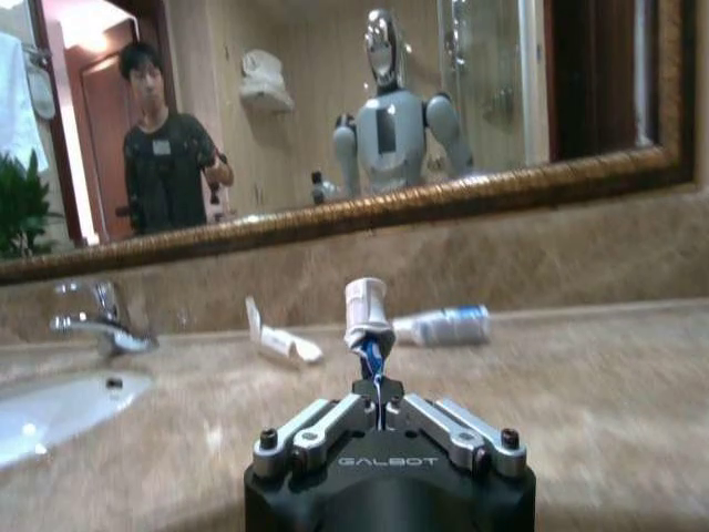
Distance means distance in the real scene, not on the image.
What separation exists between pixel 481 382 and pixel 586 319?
0.693 feet

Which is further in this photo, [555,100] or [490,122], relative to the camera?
[490,122]

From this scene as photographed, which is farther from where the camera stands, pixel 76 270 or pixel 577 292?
pixel 76 270

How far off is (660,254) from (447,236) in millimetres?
279

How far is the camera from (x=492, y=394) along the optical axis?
13.16 inches

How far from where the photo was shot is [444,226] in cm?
55.1

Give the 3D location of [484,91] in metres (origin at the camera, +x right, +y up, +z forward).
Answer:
(0.752, 0.825, 2.148)

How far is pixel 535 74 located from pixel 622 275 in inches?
53.27

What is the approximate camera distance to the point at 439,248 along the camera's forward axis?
56.0 centimetres

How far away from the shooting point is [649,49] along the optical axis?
460 mm

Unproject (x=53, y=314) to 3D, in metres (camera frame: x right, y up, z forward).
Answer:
(-0.649, -0.061, 0.763)

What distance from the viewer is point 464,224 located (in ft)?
1.785

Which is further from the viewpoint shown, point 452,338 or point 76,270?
point 76,270

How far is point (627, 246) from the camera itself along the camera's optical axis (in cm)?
48.9

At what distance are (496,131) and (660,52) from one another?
71.35 inches

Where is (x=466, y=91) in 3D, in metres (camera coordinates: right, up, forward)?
(0.653, 0.834, 2.171)

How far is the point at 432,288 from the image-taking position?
56.4cm

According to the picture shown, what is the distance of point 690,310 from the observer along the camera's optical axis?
0.453 m

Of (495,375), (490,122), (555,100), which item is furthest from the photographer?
(490,122)

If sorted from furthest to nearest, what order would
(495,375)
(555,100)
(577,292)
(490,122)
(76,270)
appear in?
(490,122) → (555,100) → (76,270) → (577,292) → (495,375)

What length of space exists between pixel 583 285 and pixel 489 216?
0.148 meters

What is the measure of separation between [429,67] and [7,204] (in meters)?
2.044

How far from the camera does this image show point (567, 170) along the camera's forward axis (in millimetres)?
500
